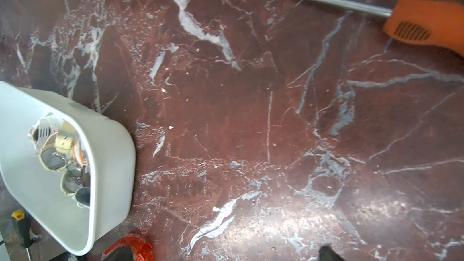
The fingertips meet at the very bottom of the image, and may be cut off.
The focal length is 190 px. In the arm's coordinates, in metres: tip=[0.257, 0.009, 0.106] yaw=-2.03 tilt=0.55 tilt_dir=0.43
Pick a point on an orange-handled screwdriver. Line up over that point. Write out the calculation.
Orange-handled screwdriver: pixel (442, 27)
Going straight down, the gripper lands at: (267, 190)
Offset right in the image ≈ 0.097 m
Offset up in the image ≈ 0.108 m
Image right, in the arm's axes = (cos(yaw), sin(yaw)) = (cos(-2.03), sin(-2.03)) = (-0.443, -0.896)
Image up, in the arm's axes = (-sin(yaw), cos(yaw)) = (0.896, -0.443)
Move = offset right × image right + offset up × image up = 0.097 × (-0.443, -0.896) + 0.108 × (0.896, -0.443) = (0.054, -0.135) m
Target = tip + move = (0.257, 0.009) + (0.054, -0.135) = (0.311, -0.126) m
Distance to move = √(0.054² + (-0.135)²) = 0.145 m
Lined up already (within 0.02 m)? 0.145 ≥ 0.02, so no
